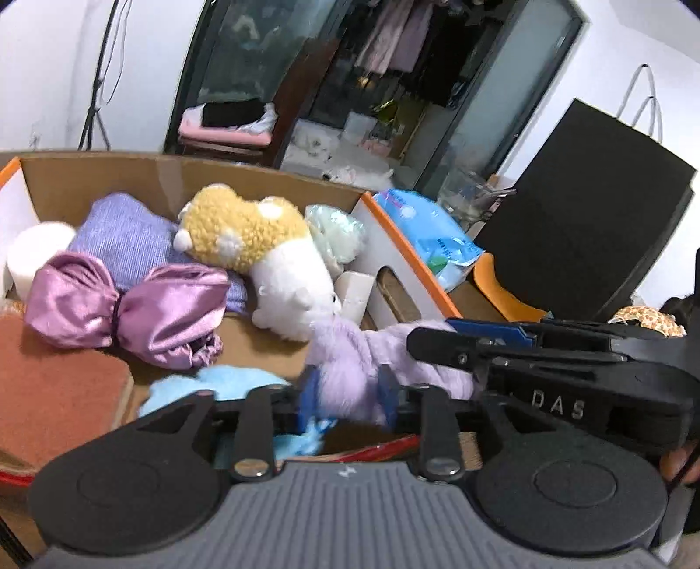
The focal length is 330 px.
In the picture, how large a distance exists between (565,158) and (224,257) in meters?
0.48

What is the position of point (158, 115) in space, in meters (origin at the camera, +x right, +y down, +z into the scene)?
(-0.928, -0.864, 1.212)

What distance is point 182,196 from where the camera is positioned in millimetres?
233

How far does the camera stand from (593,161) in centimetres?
33.9

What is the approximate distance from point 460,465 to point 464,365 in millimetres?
83

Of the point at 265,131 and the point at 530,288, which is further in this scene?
the point at 265,131

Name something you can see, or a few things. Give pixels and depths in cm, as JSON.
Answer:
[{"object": "black bag", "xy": [582, 210], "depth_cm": 35.8}, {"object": "cardboard box", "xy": [407, 267], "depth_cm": 25.1}, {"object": "satin purple bow", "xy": [126, 307], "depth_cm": 13.8}, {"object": "lilac knit", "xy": [126, 232], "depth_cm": 17.7}, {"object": "fluffy lilac plush", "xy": [350, 372], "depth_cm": 14.3}]

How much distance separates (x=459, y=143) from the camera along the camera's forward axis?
2.03 m

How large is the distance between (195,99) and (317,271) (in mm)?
1631

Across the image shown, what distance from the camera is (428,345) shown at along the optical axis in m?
0.15

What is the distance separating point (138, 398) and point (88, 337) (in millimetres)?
43

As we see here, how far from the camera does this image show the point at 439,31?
220.3cm

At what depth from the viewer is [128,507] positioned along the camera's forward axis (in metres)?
0.04

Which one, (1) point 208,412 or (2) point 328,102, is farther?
(2) point 328,102

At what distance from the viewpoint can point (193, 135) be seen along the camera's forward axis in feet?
3.51

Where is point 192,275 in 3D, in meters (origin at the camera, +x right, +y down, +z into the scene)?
(-0.088, -0.010, 0.168)

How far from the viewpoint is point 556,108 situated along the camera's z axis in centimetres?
185.8

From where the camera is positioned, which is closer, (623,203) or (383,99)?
(623,203)
